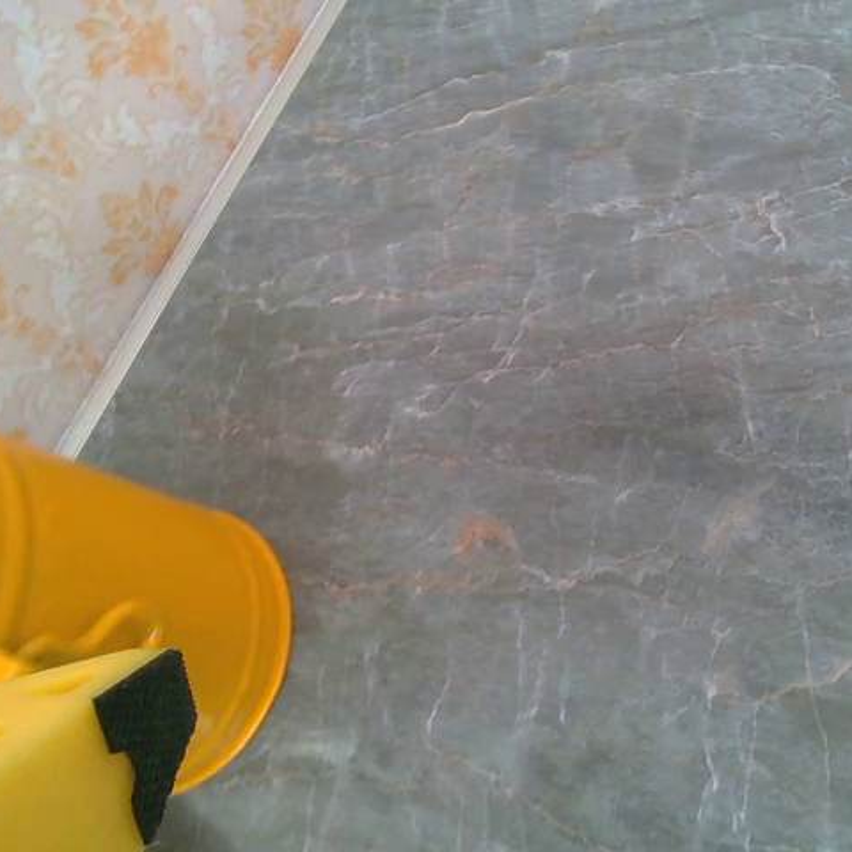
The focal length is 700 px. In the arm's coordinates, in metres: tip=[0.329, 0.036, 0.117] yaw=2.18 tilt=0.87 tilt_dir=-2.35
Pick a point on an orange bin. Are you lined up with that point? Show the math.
Orange bin: at (86, 563)
Spot straight below the gripper: (620, 703)
Error right in the picture ~ -0.106 m
Error up in the picture ~ 0.028 m
Picture right, in the arm's axes = (cos(yaw), sin(yaw)) = (cos(2.18), sin(2.18)) = (-0.572, 0.820)
Picture up, in the arm's axes = (-sin(yaw), cos(yaw)) = (-0.820, -0.572)
Move = error right * picture right + error up * picture up = -0.106 * (-0.572, 0.820) + 0.028 * (-0.820, -0.572) = (0.038, -0.103) m
Target = tip + move = (0.329, 0.036) + (0.038, -0.103) = (0.367, -0.067) m
Length of the move = sqrt(0.038**2 + (-0.103)**2) = 0.110 m
Lined up (within 0.02 m)? 0.110 >= 0.02, so no
